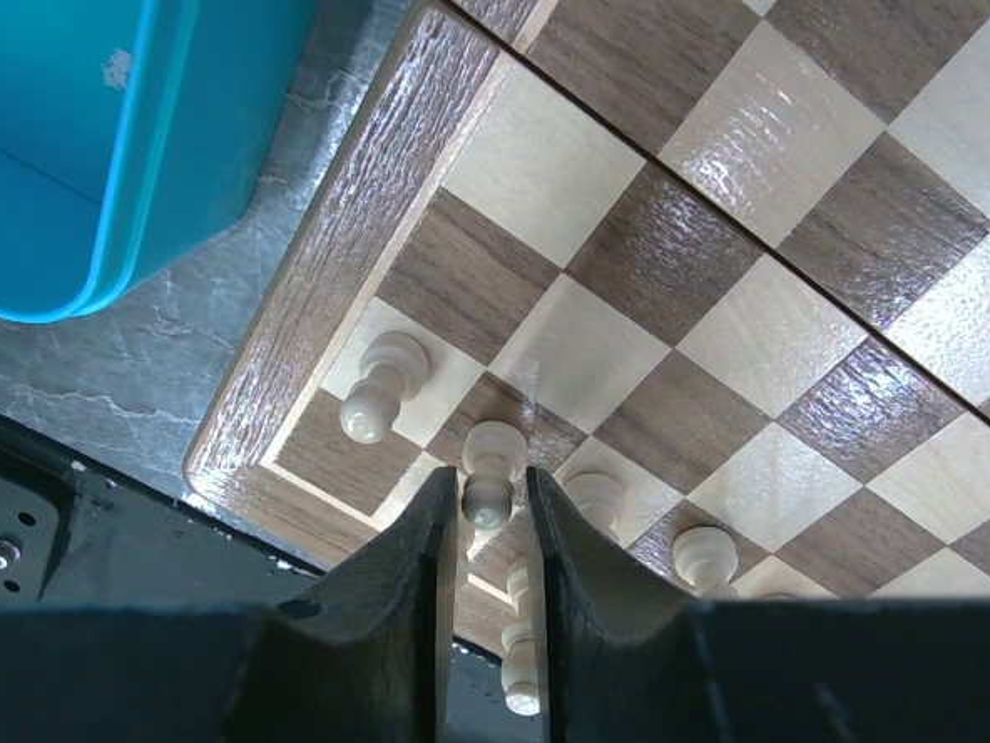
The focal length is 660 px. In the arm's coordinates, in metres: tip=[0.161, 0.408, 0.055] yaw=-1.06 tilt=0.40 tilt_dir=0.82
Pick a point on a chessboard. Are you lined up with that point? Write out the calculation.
Chessboard: at (781, 338)
Spot straight below the gripper: (488, 482)
Gap right in the picture ≈ 0.062 m
Gap up in the picture ≈ 0.033 m
Picture right, in the arm's axes = (cos(yaw), sin(yaw)) = (cos(-1.06), sin(-1.06)) = (0.489, -0.872)
Picture up, in the arm's axes = (-sin(yaw), cos(yaw)) = (0.872, 0.489)
Move = gap right × picture right + gap up × picture up = 0.062 × (0.489, -0.872) + 0.033 × (0.872, 0.489) = (0.059, -0.038) m
Goal = tip + move = (0.161, 0.408) + (0.059, -0.038) = (0.220, 0.370) m
Length of the move = √(0.059² + (-0.038)²) = 0.070 m
Lined up (within 0.02 m)? 0.070 ≥ 0.02, so no
